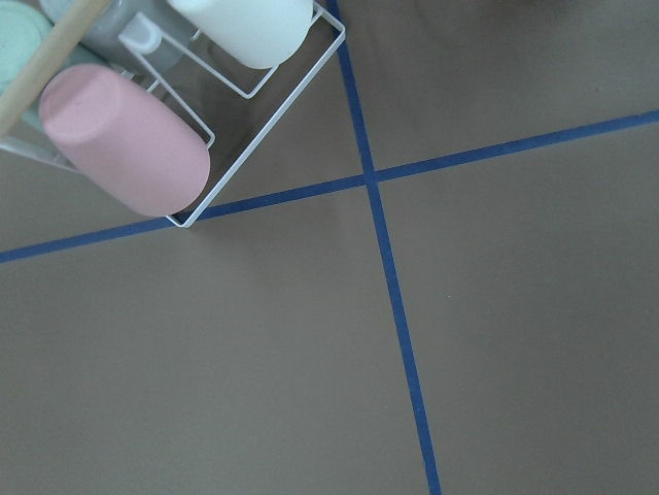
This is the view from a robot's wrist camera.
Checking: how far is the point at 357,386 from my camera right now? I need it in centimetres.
The point at 357,386 appears at a camera distance of 41.9 centimetres.
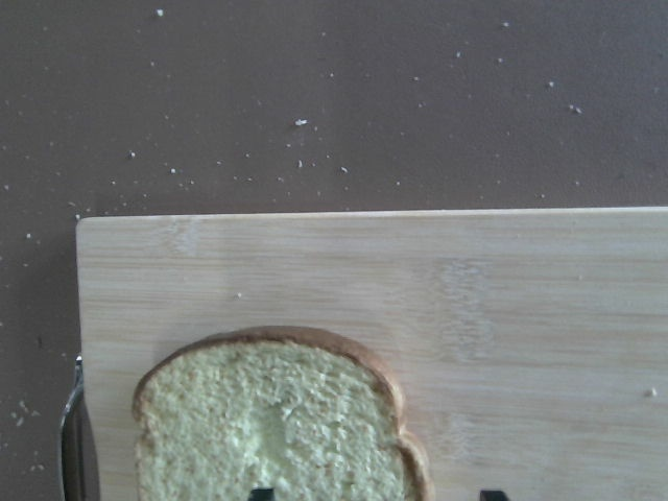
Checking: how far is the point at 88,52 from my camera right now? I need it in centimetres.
The point at 88,52 appears at a camera distance of 22.1 centimetres.
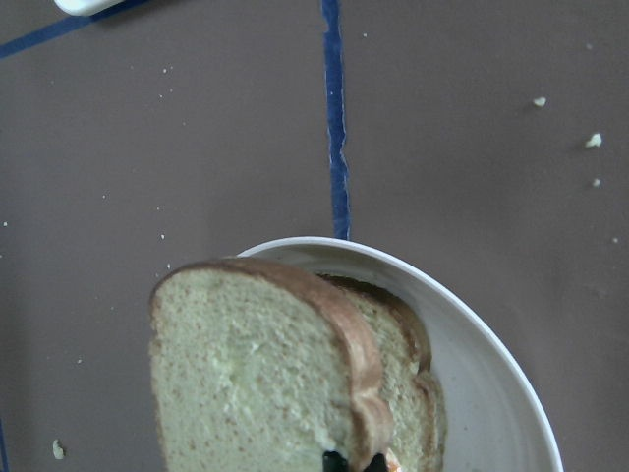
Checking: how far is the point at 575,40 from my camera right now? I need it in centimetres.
The point at 575,40 appears at a camera distance of 16.7 centimetres.
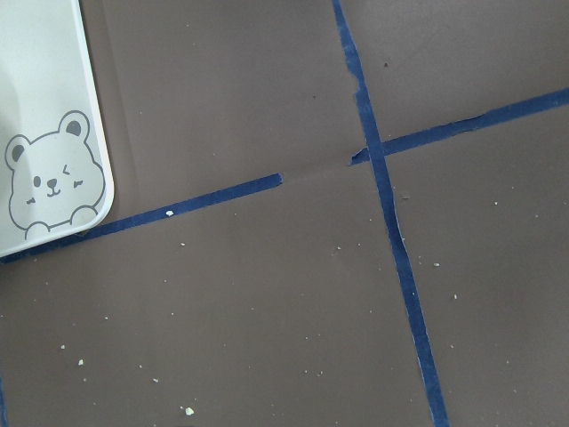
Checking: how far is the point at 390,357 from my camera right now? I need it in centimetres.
The point at 390,357 appears at a camera distance of 28.2 centimetres.
